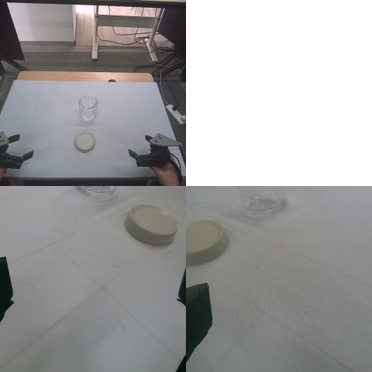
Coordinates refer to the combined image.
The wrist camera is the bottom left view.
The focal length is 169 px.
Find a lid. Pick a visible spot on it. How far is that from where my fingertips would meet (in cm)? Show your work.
Where the fingertips would meet: pixel (92, 271), depth ≈ 10.8 cm
Lid: pixel (151, 223), depth ≈ 26.2 cm
Ahead = object depth - fingertip depth = 26.2 - 10.8 = 15.4 cm
Right of the fingertips ≈ 9.9 cm
Down from the fingertips ≈ -8.2 cm
Distance = √(ahead² + right² + down²) = √(15.4² + 9.9² + (-8.2)²) = 20.1 cm
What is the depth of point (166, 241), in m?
0.26
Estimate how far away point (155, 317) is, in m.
0.19
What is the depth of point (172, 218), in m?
0.28
